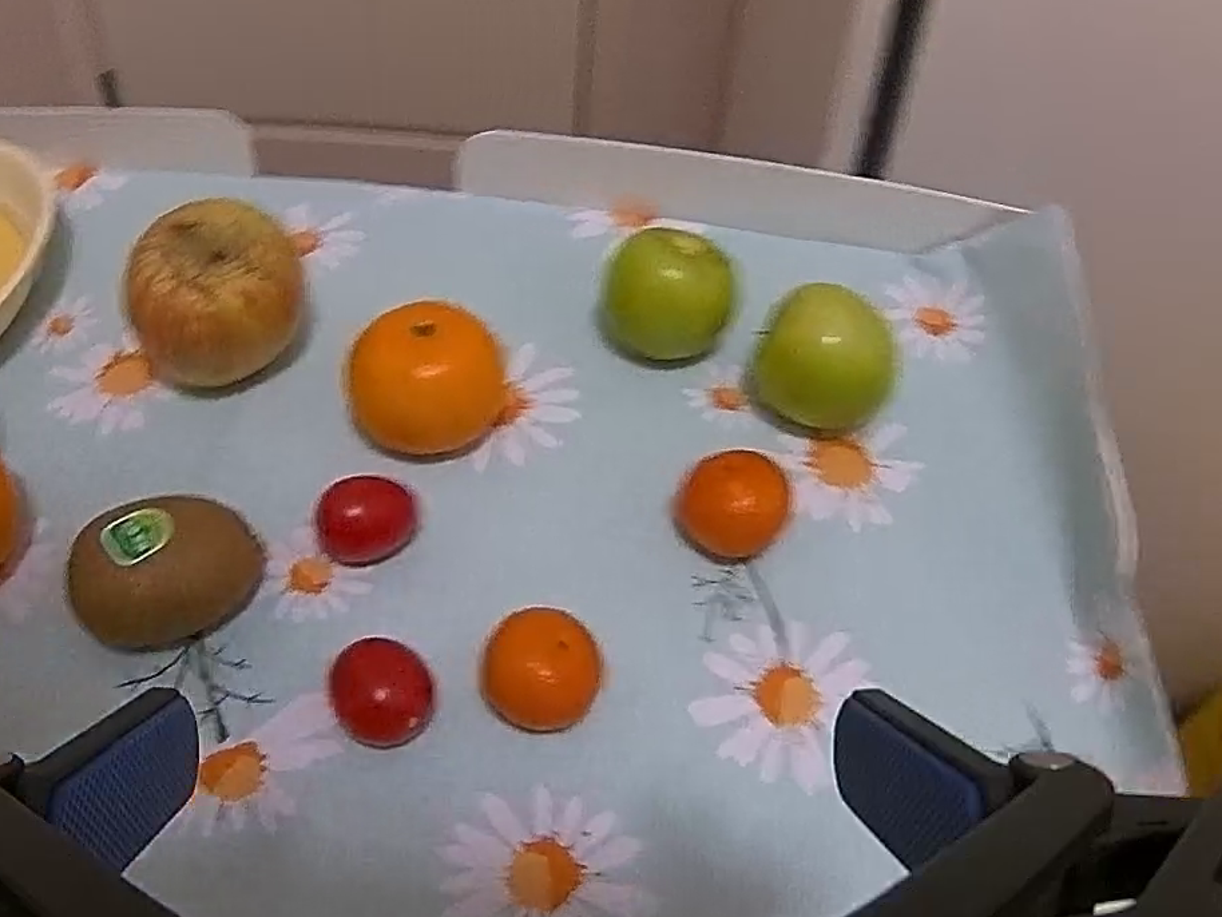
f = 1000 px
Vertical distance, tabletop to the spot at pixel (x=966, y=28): 9 centimeters.
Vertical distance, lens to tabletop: 28 centimeters.
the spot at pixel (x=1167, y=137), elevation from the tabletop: 6 centimeters.
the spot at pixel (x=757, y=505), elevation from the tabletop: 3 centimeters.
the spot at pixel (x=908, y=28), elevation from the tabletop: 8 centimeters.
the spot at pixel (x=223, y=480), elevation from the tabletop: 0 centimeters.
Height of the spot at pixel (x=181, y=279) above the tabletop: 6 centimeters.
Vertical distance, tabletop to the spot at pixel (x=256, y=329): 4 centimeters.
